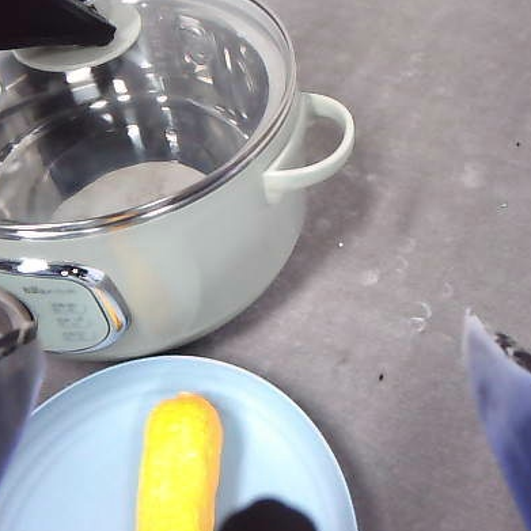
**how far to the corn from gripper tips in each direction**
3.9 cm left, 15.7 cm down and 12.5 cm forward

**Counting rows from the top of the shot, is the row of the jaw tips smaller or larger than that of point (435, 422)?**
smaller

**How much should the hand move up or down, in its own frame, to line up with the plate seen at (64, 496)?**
18.2 cm down

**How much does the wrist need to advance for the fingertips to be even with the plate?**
13.9 cm

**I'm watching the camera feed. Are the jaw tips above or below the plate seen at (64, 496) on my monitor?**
above

